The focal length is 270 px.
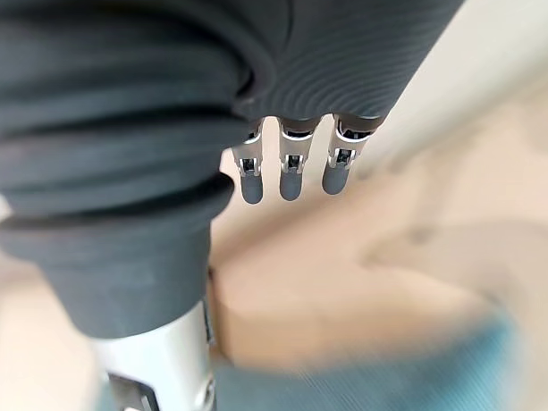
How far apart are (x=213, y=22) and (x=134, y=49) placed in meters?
0.015

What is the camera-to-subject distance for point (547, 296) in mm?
132

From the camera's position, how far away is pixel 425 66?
169 millimetres

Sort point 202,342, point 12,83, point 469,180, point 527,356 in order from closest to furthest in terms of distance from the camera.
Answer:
point 12,83
point 202,342
point 527,356
point 469,180

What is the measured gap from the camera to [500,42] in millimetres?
155

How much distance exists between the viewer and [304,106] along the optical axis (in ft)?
0.273

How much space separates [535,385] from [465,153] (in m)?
0.129

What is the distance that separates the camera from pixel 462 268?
161 mm

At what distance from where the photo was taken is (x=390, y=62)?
0.072 meters

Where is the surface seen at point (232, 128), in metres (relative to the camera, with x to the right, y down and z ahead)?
(-0.009, -0.017, 0.060)

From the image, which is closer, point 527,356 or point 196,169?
point 196,169

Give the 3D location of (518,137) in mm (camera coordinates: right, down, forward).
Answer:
(140, -39, 156)

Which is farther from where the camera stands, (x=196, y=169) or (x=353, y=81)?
(x=353, y=81)

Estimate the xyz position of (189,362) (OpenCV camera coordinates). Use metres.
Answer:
(-0.022, 0.040, 0.067)

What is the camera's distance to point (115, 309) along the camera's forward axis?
5.6 centimetres

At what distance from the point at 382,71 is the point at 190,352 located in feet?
0.296

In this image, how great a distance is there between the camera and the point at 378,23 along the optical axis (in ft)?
0.202

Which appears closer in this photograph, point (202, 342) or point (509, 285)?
point (202, 342)

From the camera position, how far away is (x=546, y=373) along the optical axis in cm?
12.4

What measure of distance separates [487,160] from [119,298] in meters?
0.197

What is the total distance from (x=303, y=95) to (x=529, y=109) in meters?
0.160

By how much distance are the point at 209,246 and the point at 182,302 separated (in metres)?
0.014

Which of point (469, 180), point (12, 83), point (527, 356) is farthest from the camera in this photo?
point (469, 180)
